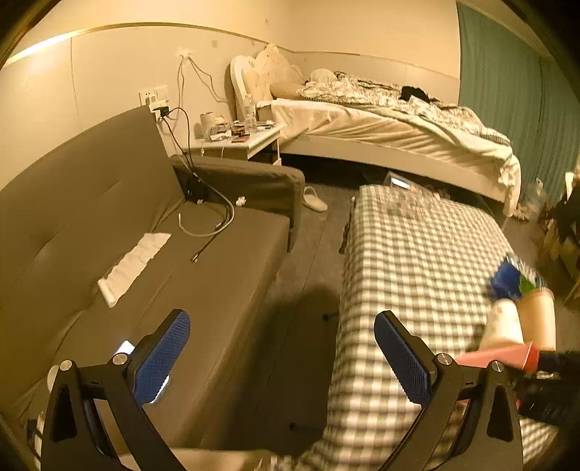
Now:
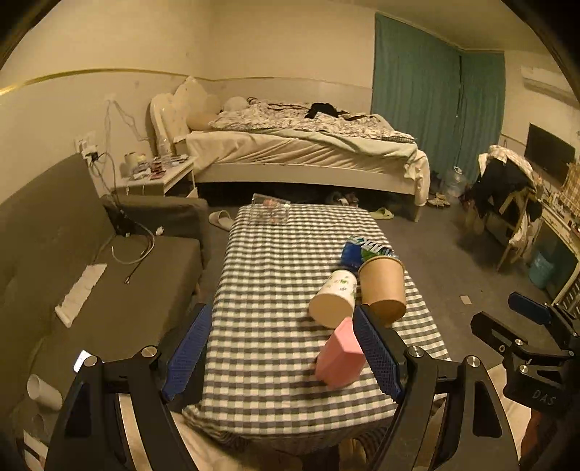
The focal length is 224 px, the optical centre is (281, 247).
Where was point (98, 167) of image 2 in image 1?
[169, 124]
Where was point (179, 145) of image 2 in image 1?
[263, 110]
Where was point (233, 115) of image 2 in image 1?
[323, 86]
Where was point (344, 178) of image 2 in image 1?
[441, 171]
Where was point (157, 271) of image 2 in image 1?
[236, 251]
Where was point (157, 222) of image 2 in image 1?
[238, 191]
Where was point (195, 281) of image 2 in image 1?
[278, 266]
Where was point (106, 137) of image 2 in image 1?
[179, 93]
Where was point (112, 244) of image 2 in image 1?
[179, 210]
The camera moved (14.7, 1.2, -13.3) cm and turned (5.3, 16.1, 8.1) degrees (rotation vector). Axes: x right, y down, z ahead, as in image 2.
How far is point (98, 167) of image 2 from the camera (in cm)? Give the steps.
Match in image 1: (169, 124)
Lens distortion: too large to triangulate
Depth ≈ 83.2 cm
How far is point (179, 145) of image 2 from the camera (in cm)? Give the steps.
Match in image 1: (263, 110)
Lens distortion: too large to triangulate
Depth ≈ 138.9 cm
